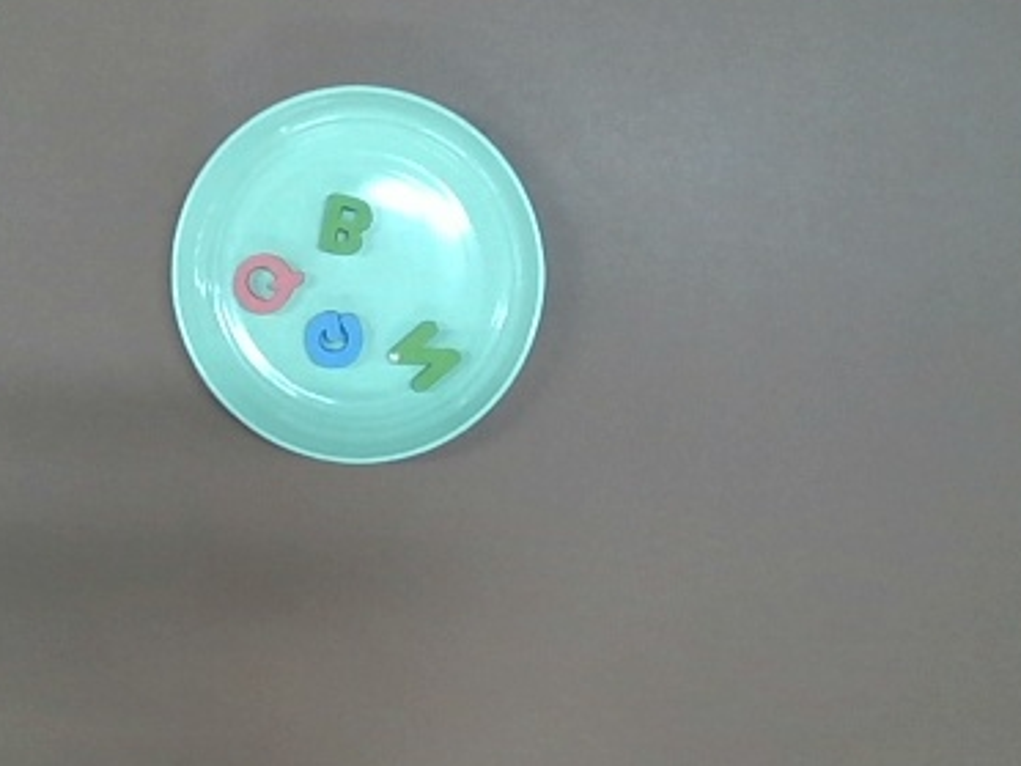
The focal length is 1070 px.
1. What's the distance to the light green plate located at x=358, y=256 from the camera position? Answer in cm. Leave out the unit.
58.1
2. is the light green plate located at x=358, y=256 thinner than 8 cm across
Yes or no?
No.
